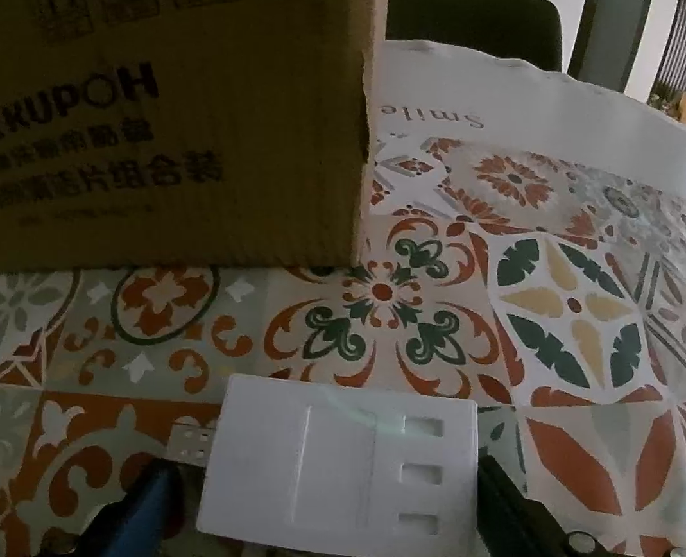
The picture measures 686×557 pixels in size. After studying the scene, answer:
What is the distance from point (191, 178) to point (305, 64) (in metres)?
0.055

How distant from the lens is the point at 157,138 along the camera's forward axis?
112 mm

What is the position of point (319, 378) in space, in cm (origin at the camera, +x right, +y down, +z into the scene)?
(-0.8, 3.4, 13.1)

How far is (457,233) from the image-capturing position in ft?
0.606

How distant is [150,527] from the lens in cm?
7.5

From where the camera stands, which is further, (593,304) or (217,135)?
(593,304)

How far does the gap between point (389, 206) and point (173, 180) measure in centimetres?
10.7

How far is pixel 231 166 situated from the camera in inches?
4.81

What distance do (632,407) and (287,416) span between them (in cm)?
13.9

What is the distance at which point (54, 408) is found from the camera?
0.117 metres

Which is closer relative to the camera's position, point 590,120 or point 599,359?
point 599,359

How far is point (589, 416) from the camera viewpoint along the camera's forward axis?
0.404 ft

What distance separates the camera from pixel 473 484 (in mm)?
91

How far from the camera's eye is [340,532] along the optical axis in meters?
0.082

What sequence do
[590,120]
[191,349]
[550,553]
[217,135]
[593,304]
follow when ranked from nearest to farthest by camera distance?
[550,553], [217,135], [191,349], [593,304], [590,120]

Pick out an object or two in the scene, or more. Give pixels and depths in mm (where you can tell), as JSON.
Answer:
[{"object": "dark chair", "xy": [475, 15]}, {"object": "white wall-switch plate", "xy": [340, 470], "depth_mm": 92}]

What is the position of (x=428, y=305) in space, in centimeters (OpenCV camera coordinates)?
(3.4, 1.0, 15.4)
